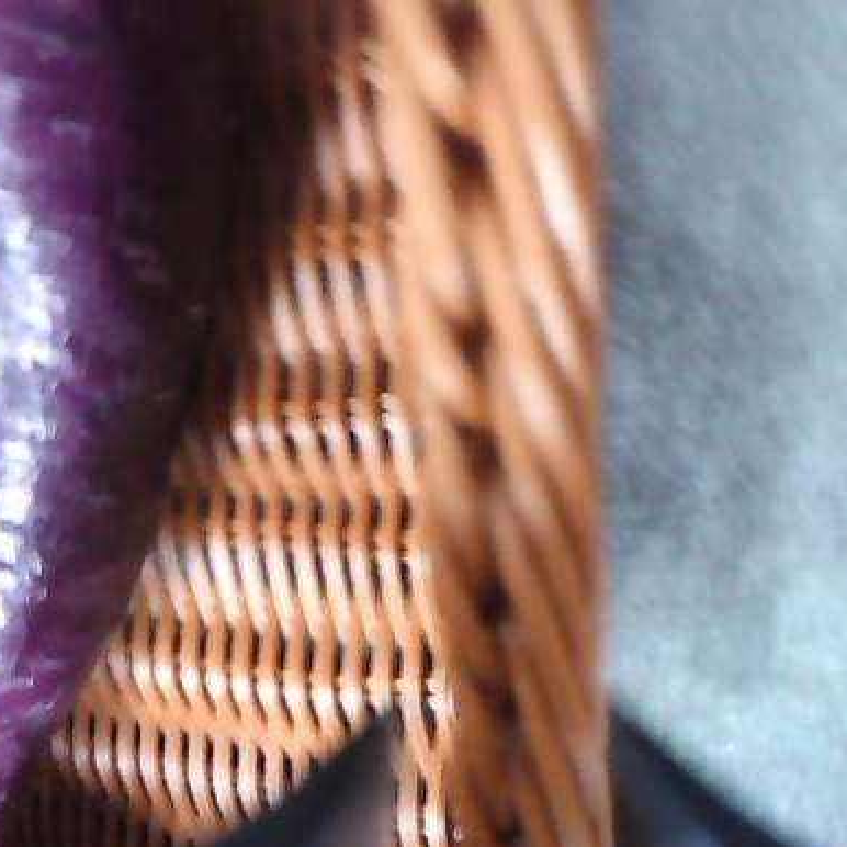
Is the basket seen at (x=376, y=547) still farther away than 2 centimetres along the line the tool tip is pointing? Format: JSON
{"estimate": true}

Is the eggplant seen at (x=36, y=141) at a distance of less than 20 centimetres from the tips of the gripper fingers? Format: JSON
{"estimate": true}

I need to line up with the basket. How far sideways in cm? Format: JSON Count right as positive.
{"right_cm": -2}

Does the hand have to go higher or lower in its camera image to point at the basket? Format: JSON
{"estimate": "up"}

